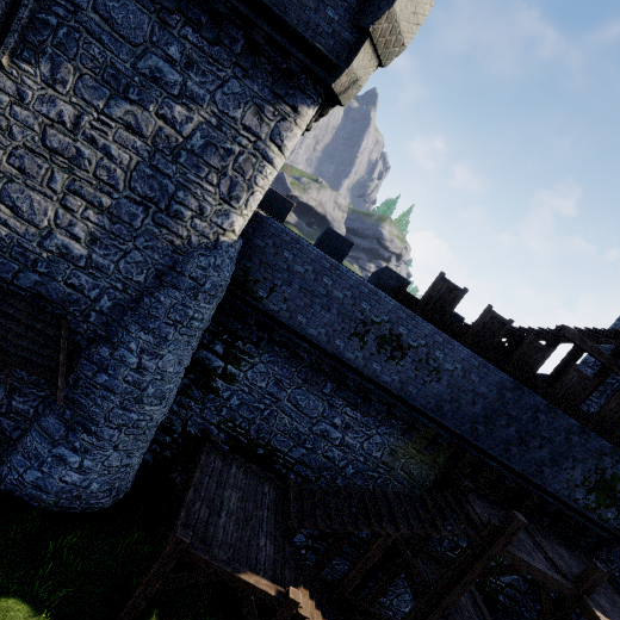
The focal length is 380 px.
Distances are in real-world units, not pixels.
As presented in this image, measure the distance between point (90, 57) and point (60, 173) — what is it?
273 centimetres

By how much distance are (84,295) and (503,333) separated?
13.6 meters

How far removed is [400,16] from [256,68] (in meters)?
3.47

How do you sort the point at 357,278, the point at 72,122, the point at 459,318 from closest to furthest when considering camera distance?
the point at 72,122
the point at 357,278
the point at 459,318

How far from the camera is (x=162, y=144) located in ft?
30.1

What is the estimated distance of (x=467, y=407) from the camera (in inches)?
532

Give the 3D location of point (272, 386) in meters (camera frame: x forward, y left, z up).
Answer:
(13.46, 1.37, -2.72)

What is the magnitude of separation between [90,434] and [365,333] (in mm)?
8720

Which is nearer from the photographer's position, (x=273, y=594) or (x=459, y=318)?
(x=273, y=594)

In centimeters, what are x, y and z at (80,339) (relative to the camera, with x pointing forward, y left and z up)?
(1021, 639, -82)

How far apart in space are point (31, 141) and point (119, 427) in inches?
301

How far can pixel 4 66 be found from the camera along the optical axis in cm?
800

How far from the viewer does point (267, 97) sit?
937 cm

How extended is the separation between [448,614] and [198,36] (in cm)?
1772

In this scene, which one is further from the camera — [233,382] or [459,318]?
[459,318]

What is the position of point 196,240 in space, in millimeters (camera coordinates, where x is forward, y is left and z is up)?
(10060, 3091, 1871)

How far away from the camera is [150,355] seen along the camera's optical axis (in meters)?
10.2

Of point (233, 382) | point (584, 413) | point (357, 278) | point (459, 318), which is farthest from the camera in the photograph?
point (459, 318)

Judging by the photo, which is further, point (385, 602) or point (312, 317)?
point (385, 602)

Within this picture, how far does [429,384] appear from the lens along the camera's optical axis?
13253mm

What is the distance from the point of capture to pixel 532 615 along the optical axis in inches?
594

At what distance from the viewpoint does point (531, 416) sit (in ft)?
45.1

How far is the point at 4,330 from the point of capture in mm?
9142
